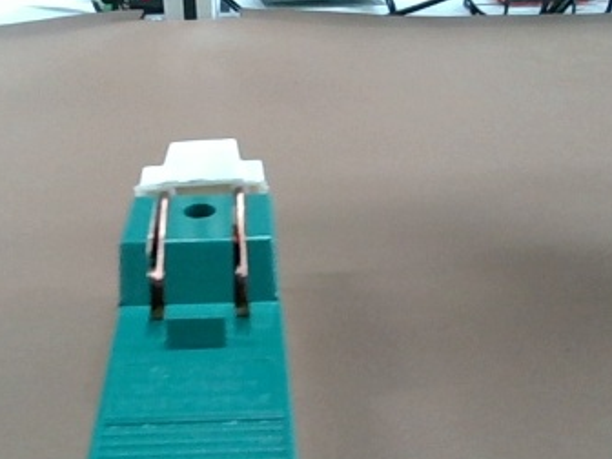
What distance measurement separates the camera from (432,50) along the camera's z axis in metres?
0.501

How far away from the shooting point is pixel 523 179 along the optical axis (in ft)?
1.049

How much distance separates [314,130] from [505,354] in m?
0.188

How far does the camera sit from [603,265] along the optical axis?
257mm

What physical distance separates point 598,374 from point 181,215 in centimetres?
12.6

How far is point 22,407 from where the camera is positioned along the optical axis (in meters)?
0.189

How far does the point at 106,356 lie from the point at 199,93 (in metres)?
0.241

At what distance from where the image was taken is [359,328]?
0.222m

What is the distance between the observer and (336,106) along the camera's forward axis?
40.0cm

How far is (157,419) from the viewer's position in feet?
0.477

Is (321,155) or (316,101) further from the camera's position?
(316,101)

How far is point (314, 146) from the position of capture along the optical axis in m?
0.350

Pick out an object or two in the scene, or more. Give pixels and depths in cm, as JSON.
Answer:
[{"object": "load switch", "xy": [195, 397], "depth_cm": 15.1}]

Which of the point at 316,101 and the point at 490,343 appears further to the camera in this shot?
the point at 316,101

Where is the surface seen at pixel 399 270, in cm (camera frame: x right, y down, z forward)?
(3.3, 1.5, 25.3)

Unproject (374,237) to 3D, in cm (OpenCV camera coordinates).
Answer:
(2.6, 0.3, 27.2)

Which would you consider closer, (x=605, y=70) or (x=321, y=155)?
(x=321, y=155)

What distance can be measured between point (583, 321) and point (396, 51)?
1.015 feet
